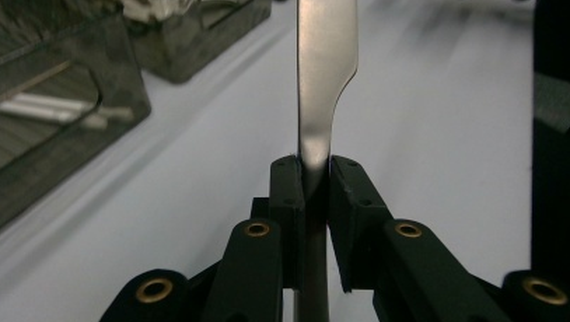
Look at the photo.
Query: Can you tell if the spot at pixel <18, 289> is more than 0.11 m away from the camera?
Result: Yes.
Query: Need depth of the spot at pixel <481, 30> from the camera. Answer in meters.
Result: 0.346 m.
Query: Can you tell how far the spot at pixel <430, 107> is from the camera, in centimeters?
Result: 25.6 cm.
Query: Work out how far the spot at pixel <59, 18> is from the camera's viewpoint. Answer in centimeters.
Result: 21.1 cm.
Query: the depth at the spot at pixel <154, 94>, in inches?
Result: 9.4 in.
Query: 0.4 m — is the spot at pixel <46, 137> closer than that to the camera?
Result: Yes.
